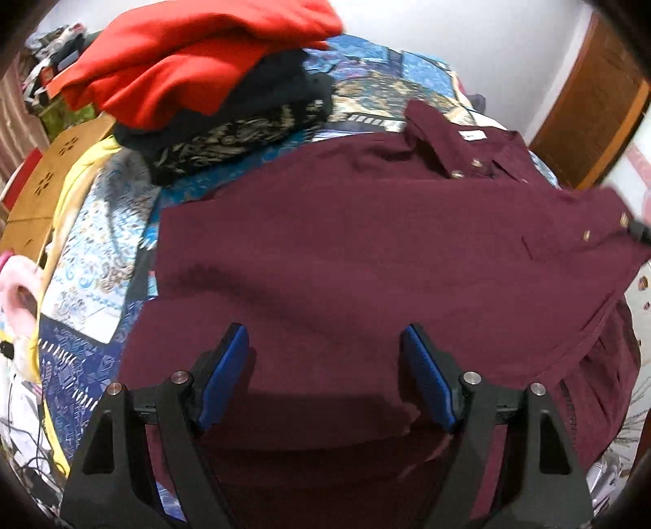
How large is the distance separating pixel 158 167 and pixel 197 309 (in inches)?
7.94

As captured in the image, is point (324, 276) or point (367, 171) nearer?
point (324, 276)

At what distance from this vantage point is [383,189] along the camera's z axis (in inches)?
7.26

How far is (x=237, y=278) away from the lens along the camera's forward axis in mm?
155

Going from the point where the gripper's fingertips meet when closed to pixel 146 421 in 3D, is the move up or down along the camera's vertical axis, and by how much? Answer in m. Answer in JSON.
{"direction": "down", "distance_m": 0.018}

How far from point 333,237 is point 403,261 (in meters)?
0.049

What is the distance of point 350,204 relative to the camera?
182mm

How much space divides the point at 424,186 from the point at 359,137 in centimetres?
9.1

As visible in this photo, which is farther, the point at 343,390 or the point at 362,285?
the point at 362,285

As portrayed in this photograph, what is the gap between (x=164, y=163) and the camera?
22.7 centimetres

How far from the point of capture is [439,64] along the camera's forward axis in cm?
55.7

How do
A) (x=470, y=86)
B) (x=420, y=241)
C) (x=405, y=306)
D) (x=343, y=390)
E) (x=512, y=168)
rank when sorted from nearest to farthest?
1. (x=343, y=390)
2. (x=405, y=306)
3. (x=420, y=241)
4. (x=512, y=168)
5. (x=470, y=86)

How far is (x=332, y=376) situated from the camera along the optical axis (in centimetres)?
12.2

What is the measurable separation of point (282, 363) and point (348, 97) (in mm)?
344

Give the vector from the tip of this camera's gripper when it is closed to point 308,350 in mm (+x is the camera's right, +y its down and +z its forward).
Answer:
(-10, 13, 1)

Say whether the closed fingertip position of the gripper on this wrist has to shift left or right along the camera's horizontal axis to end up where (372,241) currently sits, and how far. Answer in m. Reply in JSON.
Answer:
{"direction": "right", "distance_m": 0.031}

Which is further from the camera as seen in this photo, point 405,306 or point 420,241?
point 420,241

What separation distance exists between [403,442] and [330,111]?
349 mm

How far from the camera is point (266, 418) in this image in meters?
0.110

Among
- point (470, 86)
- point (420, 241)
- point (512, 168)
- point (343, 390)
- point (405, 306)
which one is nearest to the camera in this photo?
point (343, 390)

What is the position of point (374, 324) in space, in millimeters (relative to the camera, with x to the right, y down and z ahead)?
(26, 33, 132)

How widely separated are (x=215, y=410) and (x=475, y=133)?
36.9 centimetres

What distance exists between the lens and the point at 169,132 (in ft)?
0.632

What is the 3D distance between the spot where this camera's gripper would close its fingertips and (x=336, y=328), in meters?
0.007

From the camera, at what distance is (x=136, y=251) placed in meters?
0.226

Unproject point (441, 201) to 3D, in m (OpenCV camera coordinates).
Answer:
(0.090, -0.049, 0.176)

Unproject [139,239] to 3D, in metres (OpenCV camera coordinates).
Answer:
(-0.218, -0.028, 0.231)
